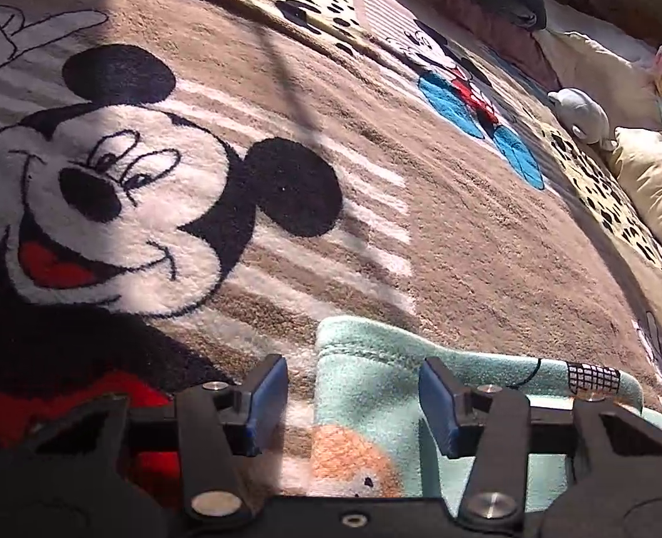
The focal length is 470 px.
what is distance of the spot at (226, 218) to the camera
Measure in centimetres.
18.5 centimetres

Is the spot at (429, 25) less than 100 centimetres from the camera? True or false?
True

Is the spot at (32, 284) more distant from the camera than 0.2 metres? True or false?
False

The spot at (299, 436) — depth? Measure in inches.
5.7 inches

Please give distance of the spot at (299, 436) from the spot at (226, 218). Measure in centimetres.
9.0 centimetres

